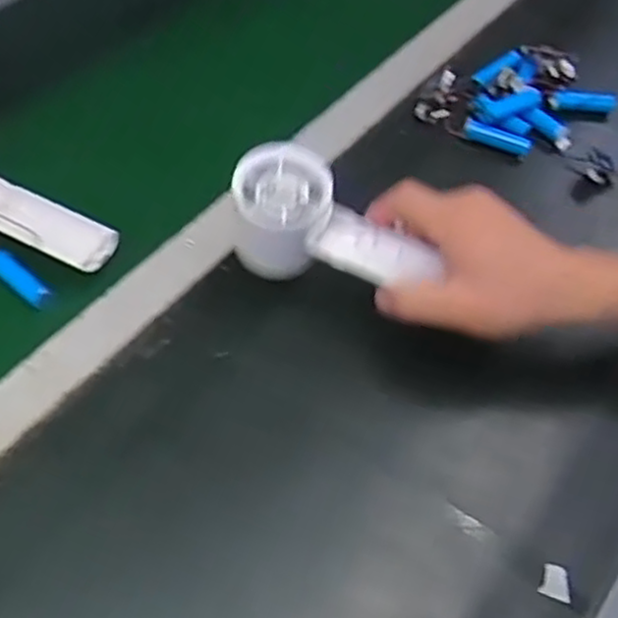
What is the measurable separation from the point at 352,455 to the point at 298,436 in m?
0.034

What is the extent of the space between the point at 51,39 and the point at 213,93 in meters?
0.191

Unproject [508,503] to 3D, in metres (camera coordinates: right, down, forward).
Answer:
(0.114, 0.111, 0.417)

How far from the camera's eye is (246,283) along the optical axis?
0.485m

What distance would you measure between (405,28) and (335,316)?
0.466 meters

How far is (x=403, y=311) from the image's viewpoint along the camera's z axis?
415 millimetres

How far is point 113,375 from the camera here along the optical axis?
0.450 m

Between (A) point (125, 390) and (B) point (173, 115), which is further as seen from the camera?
(B) point (173, 115)

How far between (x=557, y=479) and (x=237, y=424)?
18.9 centimetres

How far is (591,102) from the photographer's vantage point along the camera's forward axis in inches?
22.68

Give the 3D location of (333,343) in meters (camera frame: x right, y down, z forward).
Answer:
(0.016, 0.022, 0.470)

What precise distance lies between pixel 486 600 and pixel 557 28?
595mm

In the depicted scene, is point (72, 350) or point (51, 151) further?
point (51, 151)

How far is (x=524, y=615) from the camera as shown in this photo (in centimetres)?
38.3

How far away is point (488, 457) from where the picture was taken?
0.432 metres

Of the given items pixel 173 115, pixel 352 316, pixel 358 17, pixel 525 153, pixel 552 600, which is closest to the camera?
pixel 552 600

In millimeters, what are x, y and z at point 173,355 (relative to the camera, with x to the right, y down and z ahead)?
(-82, 28, 456)

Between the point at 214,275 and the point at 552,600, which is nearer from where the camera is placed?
the point at 552,600

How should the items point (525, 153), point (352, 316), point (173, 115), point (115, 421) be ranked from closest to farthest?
1. point (115, 421)
2. point (352, 316)
3. point (525, 153)
4. point (173, 115)

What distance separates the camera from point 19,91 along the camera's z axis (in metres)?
0.893

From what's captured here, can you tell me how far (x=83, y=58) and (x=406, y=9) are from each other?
384mm

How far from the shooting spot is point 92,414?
0.437 meters

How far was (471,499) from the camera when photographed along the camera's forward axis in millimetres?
418
